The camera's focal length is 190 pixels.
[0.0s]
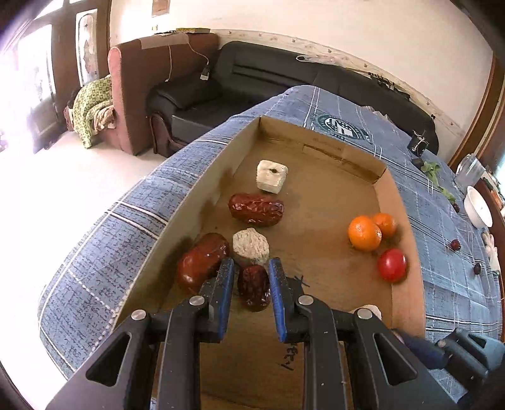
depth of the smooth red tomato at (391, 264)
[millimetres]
136mm, roughly.
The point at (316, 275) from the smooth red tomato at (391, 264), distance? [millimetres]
Approximately 74mm.
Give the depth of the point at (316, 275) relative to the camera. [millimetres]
About 142mm from the camera.
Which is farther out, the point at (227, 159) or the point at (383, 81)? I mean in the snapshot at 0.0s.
Probably the point at (383, 81).
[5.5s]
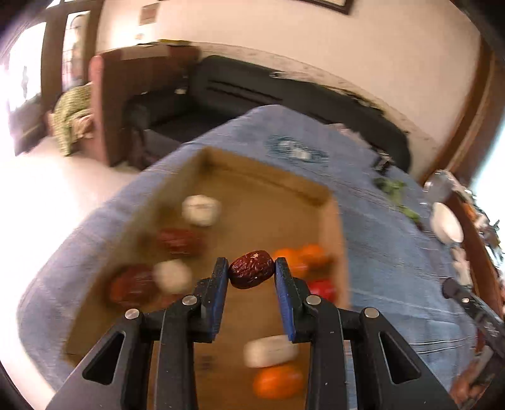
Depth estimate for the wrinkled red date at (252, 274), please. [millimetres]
Roughly 105mm from the viewpoint.
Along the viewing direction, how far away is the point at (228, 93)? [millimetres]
Roughly 1233mm from the viewpoint.
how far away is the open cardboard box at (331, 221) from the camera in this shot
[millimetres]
Approximately 237mm.
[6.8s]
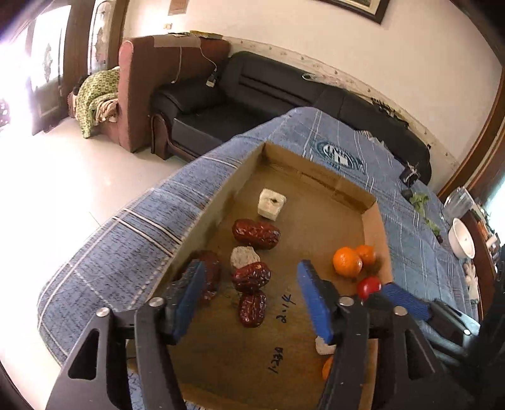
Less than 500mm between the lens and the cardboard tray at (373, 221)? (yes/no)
Yes
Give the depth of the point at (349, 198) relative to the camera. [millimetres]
I'd estimate 275mm.
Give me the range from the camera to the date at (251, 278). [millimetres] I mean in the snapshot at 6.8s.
133mm.
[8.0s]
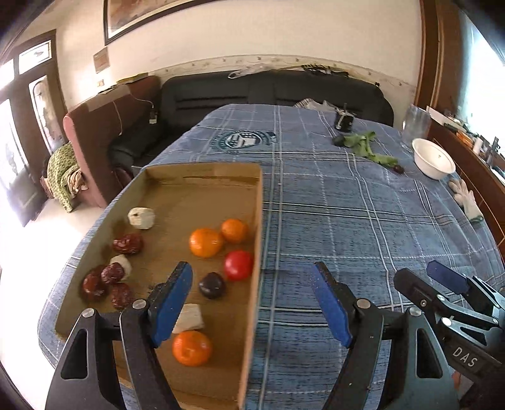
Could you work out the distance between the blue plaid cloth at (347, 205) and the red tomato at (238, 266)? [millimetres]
The distance is about 195mm.
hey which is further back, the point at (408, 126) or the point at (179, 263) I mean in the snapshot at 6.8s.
The point at (408, 126) is deeper.
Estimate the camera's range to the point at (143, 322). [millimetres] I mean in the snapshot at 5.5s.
That's 61mm.
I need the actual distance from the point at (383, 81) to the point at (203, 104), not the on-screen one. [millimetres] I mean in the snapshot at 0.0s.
I get 1301mm.
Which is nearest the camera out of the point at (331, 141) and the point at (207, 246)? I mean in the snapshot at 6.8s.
Going with the point at (207, 246).
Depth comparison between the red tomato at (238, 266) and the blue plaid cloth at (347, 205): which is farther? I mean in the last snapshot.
It would be the blue plaid cloth.
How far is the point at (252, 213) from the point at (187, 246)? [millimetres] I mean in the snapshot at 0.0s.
About 55mm apart.
